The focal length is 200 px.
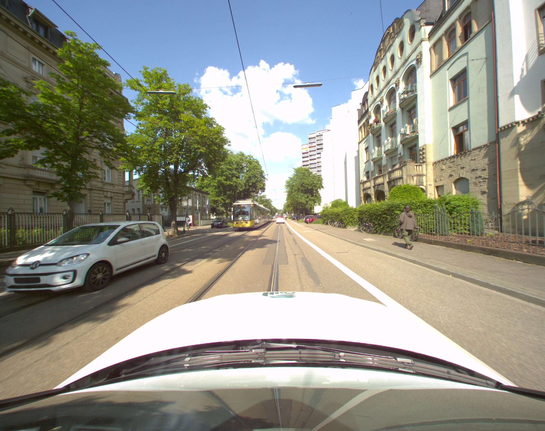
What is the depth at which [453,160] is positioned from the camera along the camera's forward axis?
14477 mm

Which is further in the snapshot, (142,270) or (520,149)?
(520,149)

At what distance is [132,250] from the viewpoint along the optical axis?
545 cm

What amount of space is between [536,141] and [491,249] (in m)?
8.44

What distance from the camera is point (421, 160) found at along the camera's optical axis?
55.5 ft

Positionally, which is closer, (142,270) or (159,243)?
(142,270)

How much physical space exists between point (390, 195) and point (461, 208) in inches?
145

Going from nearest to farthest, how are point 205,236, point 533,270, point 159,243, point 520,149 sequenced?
point 533,270 < point 159,243 < point 520,149 < point 205,236

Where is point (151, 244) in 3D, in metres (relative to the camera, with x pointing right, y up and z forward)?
(-3.84, -0.93, 6.30)

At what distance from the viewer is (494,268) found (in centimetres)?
502

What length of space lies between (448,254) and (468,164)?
10573 mm

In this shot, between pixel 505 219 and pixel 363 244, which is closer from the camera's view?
pixel 363 244

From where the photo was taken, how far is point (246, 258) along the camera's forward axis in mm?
7429

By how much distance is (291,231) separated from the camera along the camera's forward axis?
64.5 ft

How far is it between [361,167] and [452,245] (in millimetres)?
25365

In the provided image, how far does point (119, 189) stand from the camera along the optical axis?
24576 mm

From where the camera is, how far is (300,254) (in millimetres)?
7906

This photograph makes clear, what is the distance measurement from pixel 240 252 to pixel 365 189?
20.6m

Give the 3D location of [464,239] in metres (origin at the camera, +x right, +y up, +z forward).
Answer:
(7.66, -1.01, 8.32)

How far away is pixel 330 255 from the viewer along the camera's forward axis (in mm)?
7557

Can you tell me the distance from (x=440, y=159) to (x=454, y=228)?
703 cm

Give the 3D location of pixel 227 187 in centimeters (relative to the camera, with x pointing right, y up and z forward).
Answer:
(-881, 466, 3651)

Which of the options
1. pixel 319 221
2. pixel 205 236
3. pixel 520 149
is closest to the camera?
pixel 520 149
